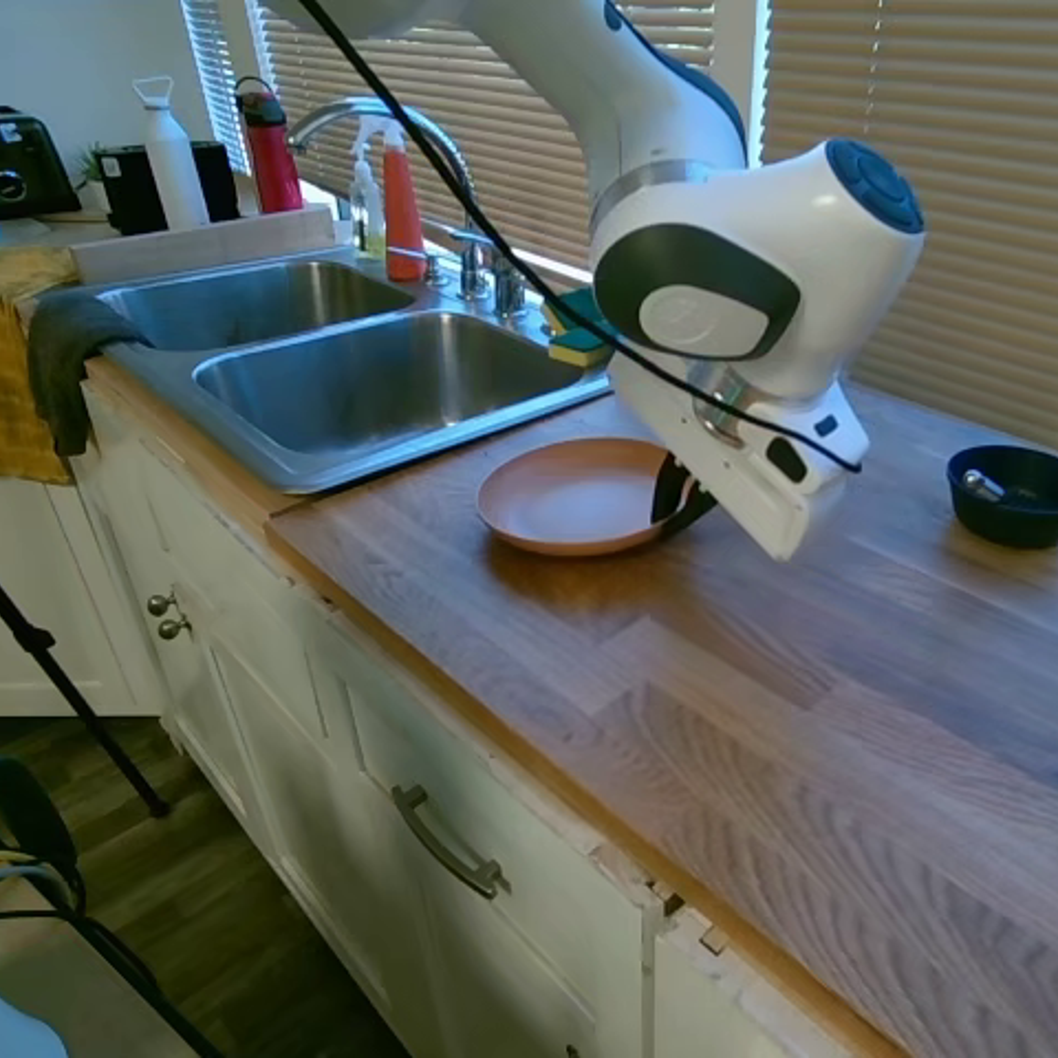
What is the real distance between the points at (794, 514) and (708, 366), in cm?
11.4
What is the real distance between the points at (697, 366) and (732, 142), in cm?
13.5
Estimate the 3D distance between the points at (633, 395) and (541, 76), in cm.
23.0
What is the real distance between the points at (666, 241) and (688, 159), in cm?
5.9
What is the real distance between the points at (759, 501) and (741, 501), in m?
0.02
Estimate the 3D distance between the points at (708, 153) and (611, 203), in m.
0.06
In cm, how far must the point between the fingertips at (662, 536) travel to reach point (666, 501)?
5.0
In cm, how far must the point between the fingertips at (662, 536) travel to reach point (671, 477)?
7.4
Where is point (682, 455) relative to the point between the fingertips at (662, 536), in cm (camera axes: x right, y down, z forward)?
1.3, -6.0, -8.9
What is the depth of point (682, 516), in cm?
67.3
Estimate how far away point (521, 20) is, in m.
0.44
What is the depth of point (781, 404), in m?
0.53
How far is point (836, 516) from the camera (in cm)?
58.8
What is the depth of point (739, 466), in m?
0.60
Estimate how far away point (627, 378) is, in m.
0.64
